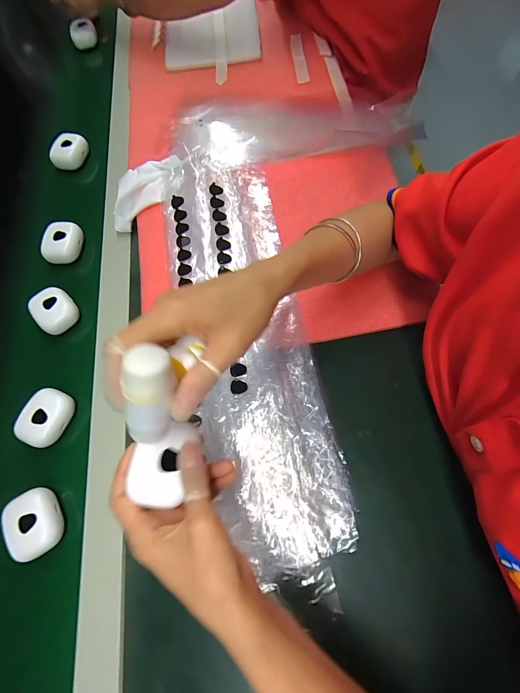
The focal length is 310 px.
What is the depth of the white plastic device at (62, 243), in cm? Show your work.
Opposite edges: (40, 243), (83, 243)
Actual size ≈ 5.9 cm
Size in the image = 83 - 40 = 43 px
Depth = focal length × actual size / size in the image = 310 × 5.9 / 43 = 42.5 cm
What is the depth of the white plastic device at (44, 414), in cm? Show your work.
Opposite edges: (61, 391), (27, 445)
Actual size ≈ 6.9 cm
Size in the image = √((61 - 27)² + (445 - 391)²) = 64 px
Depth = focal length × actual size / size in the image = 310 × 6.9 / 64 = 33.4 cm
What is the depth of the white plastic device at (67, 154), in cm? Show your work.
Opposite edges: (49, 151), (89, 151)
Actual size ≈ 6.2 cm
Size in the image = 89 - 49 = 40 px
Depth = focal length × actual size / size in the image = 310 × 6.2 / 40 = 48.0 cm
